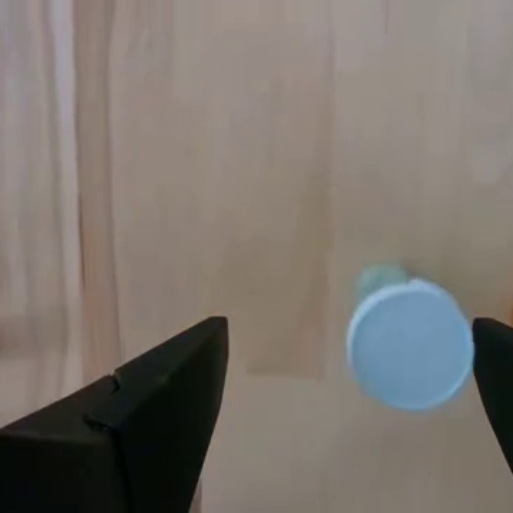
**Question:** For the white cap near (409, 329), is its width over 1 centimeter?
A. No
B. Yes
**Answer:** B

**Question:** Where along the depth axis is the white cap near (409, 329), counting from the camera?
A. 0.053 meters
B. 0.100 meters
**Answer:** B

